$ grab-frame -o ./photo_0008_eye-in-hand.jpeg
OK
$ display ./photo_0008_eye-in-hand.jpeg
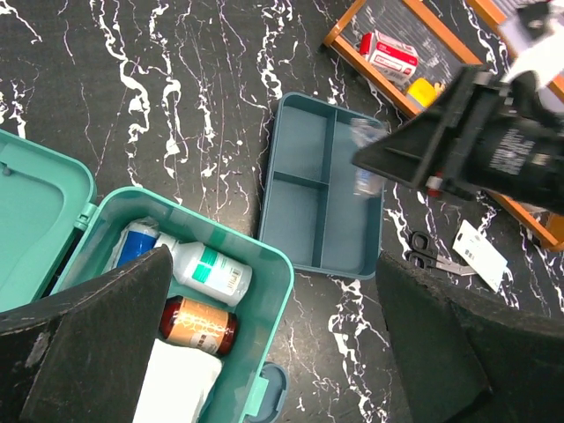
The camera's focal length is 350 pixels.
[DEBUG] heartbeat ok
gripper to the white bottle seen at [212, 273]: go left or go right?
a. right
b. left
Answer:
b. left
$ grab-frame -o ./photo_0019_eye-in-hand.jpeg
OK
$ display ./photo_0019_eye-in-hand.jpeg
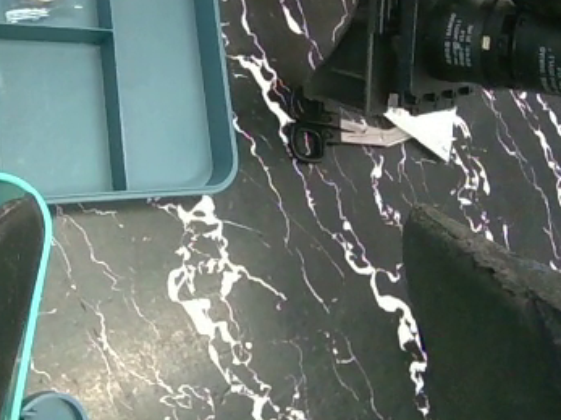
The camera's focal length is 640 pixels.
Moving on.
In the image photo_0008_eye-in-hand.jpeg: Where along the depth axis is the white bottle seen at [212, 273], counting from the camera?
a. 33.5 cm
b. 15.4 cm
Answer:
a. 33.5 cm
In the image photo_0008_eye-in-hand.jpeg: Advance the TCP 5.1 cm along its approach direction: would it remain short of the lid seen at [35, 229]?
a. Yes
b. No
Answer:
a. Yes
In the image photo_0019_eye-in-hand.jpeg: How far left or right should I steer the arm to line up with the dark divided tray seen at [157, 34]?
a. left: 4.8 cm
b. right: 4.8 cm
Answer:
a. left: 4.8 cm
